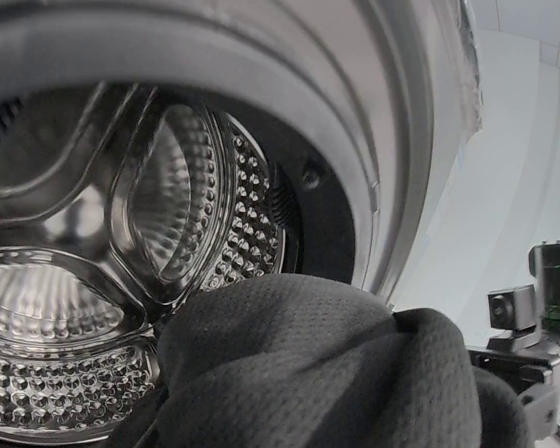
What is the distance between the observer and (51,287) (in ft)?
0.913

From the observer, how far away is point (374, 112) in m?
0.132

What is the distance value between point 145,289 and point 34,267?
18.2cm

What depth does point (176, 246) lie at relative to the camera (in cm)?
43.5

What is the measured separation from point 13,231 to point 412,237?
430mm

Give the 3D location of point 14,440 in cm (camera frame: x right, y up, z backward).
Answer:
(-19.8, -16.8, -9.6)

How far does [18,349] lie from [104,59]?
0.440 metres

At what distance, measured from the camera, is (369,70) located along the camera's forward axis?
0.117 metres

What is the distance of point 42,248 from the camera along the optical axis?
25.3 centimetres

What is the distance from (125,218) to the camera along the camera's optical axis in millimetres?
320

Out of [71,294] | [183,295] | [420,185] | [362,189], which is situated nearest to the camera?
[362,189]

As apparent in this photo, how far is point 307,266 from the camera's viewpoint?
0.695 feet

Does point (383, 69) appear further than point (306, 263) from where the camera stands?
No

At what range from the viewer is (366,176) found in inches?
5.40

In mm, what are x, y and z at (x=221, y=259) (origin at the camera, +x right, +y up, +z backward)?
(-102, -62, -465)

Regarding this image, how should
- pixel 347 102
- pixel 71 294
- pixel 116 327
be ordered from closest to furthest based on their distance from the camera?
pixel 347 102
pixel 71 294
pixel 116 327

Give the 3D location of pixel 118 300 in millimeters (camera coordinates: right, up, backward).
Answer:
(-255, -120, -364)

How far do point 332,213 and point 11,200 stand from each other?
332mm

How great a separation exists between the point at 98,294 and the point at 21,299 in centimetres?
11.7

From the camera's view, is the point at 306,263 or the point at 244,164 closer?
the point at 306,263

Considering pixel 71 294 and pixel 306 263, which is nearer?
pixel 306 263

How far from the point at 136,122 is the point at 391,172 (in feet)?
0.977

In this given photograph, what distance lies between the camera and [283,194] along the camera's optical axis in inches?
7.03
